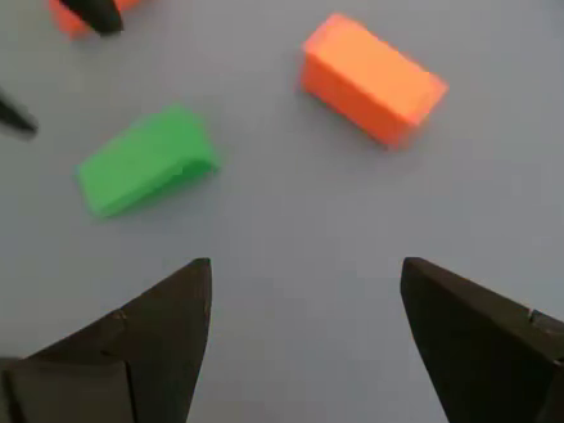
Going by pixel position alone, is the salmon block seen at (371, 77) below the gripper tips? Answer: No.
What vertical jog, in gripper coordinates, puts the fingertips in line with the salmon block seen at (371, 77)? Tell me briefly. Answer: Move 4.3 cm up.
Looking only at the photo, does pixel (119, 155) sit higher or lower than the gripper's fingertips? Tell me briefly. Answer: Pixel (119, 155) is higher in the photo.
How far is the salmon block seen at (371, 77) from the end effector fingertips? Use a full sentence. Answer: Measured from the fingertips, the salmon block seen at (371, 77) is 12.0 cm away.
